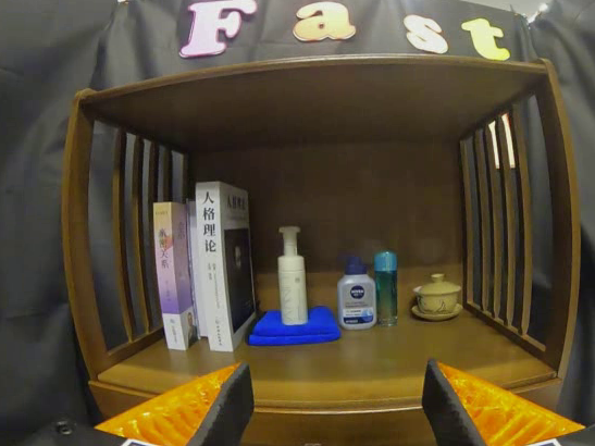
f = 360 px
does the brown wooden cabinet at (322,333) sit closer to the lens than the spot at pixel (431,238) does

yes

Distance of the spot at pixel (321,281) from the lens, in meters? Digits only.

0.642

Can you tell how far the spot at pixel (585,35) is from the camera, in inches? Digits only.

33.2

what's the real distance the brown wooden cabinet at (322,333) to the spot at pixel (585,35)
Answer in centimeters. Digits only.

152.2

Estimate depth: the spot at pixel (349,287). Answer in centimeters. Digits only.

53.1

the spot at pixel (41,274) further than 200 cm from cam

no

